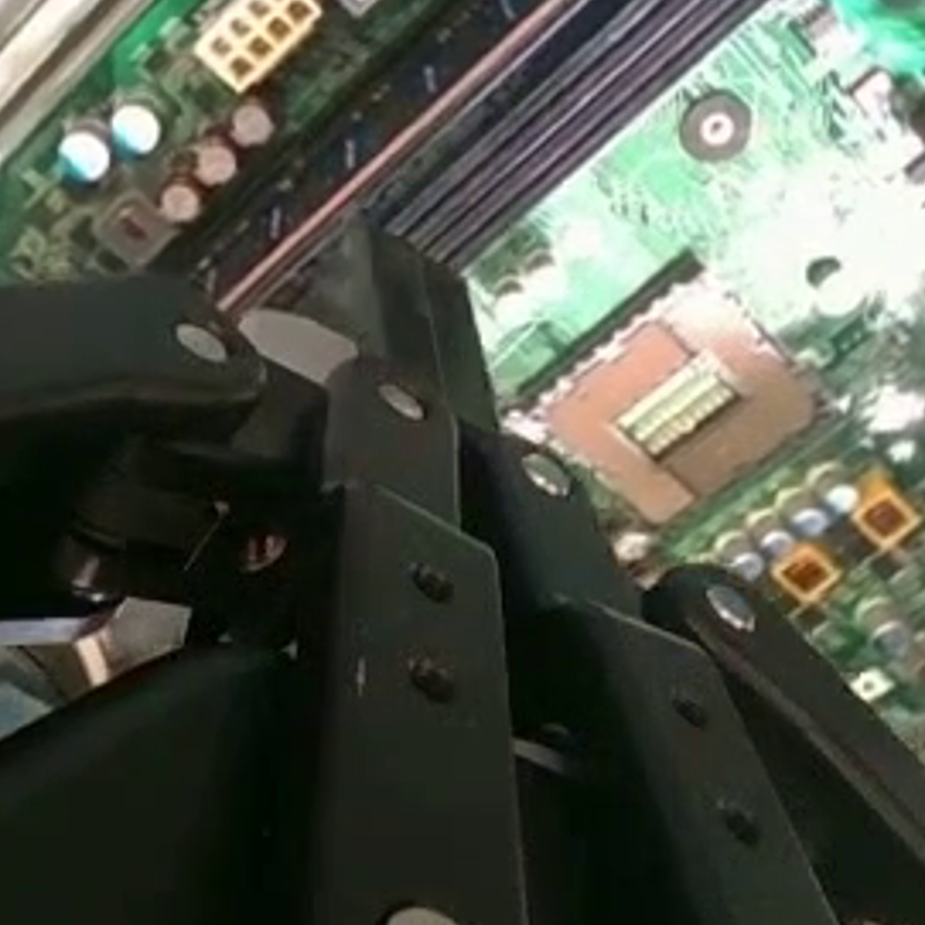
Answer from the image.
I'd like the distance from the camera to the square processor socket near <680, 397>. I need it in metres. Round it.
Roughly 0.25 metres from the viewpoint.
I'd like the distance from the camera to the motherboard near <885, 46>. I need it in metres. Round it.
Roughly 0.22 metres from the viewpoint.
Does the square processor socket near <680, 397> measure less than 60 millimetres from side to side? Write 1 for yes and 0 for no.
1
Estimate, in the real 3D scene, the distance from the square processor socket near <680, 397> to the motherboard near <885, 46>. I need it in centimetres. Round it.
About 7 centimetres, straight-line.
